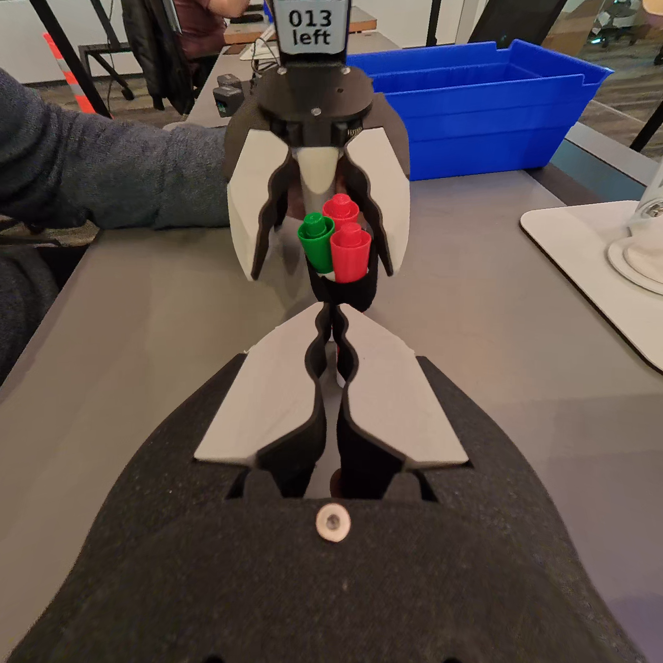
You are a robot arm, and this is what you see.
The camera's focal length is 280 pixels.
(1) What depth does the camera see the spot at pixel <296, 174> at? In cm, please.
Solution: 20.1 centimeters
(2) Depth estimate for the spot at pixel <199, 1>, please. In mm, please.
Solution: 1414 millimeters
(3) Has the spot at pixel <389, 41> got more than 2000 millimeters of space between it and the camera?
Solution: no
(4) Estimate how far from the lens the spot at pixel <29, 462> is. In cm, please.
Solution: 18.5 centimeters
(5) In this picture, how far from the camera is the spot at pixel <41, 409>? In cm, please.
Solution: 20.7 centimeters
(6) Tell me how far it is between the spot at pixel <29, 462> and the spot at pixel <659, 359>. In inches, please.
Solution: 17.5 inches
